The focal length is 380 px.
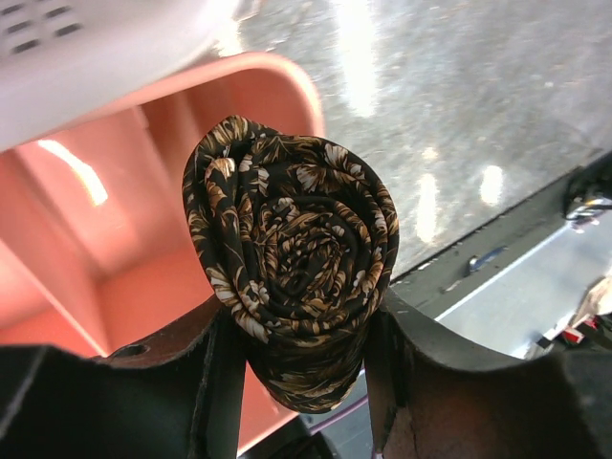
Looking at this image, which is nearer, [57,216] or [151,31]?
[151,31]

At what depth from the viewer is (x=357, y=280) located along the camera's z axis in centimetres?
10.1

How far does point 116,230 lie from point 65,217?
2.7 cm

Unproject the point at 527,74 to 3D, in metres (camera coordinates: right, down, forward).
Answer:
(0.207, -0.151, 0.356)

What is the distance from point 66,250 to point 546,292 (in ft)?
2.604

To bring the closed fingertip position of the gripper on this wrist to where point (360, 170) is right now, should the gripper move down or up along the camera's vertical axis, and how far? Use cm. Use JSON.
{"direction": "up", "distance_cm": 3.6}

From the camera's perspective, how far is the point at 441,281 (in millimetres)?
465

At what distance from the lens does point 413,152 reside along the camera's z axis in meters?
0.325

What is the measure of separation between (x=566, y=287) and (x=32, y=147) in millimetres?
916

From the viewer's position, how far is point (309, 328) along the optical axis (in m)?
0.090

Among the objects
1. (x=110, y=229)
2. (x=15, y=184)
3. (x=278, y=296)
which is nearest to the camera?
(x=278, y=296)

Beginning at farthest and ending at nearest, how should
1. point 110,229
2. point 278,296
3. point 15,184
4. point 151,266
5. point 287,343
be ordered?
point 151,266, point 110,229, point 15,184, point 278,296, point 287,343

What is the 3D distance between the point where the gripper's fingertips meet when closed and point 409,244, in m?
0.264

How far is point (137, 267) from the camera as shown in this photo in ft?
0.768

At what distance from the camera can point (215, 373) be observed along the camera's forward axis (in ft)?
0.108

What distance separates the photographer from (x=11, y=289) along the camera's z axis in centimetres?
20.2

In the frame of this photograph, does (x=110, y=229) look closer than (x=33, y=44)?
No

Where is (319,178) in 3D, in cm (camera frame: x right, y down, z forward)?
(0.2, -1.5, 10.8)

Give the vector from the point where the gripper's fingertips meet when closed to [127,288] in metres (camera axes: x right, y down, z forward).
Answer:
(-0.107, 0.015, 0.072)

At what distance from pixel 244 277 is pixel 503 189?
42.9 cm

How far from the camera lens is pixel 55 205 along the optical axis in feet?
0.631

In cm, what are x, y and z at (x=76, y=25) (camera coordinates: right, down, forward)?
(-5.9, -5.2, 9.3)

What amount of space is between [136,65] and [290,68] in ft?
0.200

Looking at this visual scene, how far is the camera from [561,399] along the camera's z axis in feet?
0.104

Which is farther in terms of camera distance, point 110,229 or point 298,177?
point 110,229

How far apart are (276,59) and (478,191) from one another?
34.3 centimetres

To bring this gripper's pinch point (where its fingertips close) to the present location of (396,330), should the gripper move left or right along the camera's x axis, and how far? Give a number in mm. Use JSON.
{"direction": "right", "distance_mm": 23}
